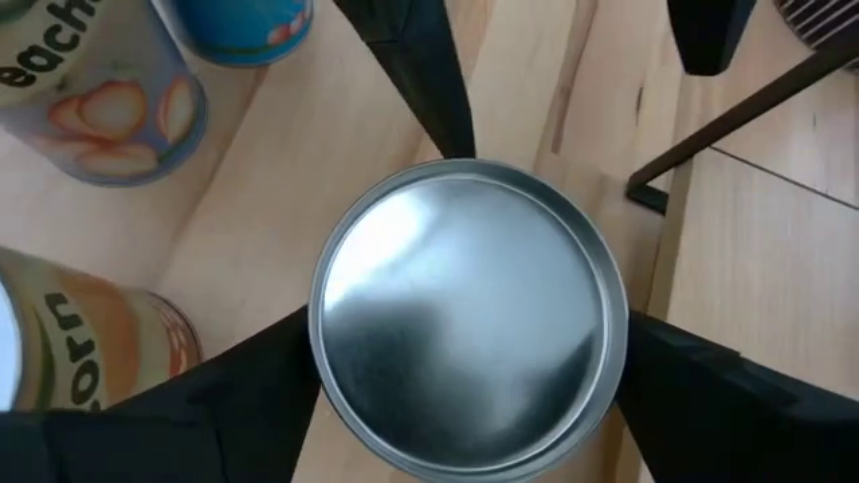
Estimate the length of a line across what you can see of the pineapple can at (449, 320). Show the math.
Real size ≈ 6.6 cm
Edge pixels: (309, 320), (627, 320)
Size in the image = 627 − 309 = 318 px
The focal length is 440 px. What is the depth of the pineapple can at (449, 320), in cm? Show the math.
Depth = focal length × real size / size in the image = 440 × 6.6 / 318 = 9.1 cm
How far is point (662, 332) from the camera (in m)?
0.086
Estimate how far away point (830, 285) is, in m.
0.171
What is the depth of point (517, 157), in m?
0.214
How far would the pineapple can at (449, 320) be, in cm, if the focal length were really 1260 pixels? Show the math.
Depth = focal length × real size / size in the image = 1260 × 6.6 / 318 = 26.2 cm
